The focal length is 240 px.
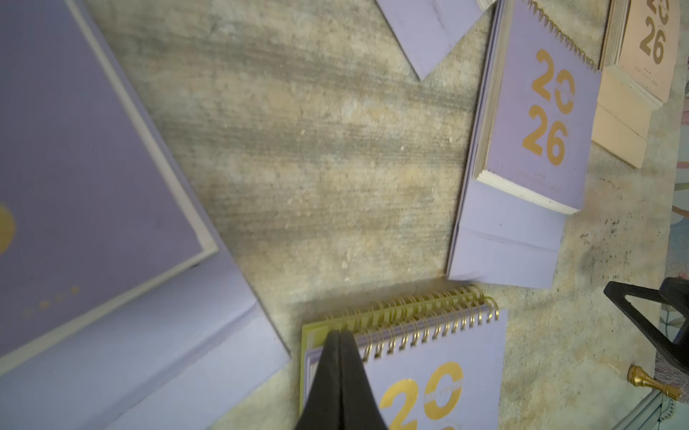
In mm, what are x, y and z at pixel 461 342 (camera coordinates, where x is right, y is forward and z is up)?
(81, 163, -84)

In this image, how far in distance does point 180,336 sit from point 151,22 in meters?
0.133

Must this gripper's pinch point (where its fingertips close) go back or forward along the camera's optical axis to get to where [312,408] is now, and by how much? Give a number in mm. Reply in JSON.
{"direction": "back", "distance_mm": 34}

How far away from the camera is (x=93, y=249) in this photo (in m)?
0.092

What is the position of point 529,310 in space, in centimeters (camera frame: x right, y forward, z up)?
(19.2, 24.6, -9.6)

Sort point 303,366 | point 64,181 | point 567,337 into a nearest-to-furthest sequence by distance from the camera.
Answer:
point 64,181
point 303,366
point 567,337

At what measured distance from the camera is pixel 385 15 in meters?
0.147

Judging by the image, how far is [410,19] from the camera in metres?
0.153

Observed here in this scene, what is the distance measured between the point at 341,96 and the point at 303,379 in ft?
0.494

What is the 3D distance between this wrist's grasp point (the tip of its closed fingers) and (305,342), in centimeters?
5.1

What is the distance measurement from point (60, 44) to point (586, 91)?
0.373 m

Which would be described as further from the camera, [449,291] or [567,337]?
[567,337]

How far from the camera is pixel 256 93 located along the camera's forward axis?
122 mm

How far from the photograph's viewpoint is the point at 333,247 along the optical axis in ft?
0.482

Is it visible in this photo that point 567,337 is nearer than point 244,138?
No

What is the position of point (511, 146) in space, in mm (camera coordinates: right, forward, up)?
(133, 189, 47)

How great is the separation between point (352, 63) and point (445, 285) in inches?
6.44

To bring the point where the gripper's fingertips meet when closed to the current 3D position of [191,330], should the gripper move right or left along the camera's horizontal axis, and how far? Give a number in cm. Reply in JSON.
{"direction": "left", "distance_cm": 7.3}

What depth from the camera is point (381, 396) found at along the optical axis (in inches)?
5.41

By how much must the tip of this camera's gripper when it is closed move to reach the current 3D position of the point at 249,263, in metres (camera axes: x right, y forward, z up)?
(-0.049, 0.032, 0.024)

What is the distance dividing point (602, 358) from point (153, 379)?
0.510 metres

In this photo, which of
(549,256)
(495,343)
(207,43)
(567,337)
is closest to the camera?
(207,43)

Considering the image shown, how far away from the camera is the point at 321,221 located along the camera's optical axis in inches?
5.60

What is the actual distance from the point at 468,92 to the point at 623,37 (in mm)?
237

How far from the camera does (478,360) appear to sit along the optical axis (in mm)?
171

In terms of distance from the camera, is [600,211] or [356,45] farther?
[600,211]

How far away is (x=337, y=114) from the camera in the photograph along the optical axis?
0.463ft
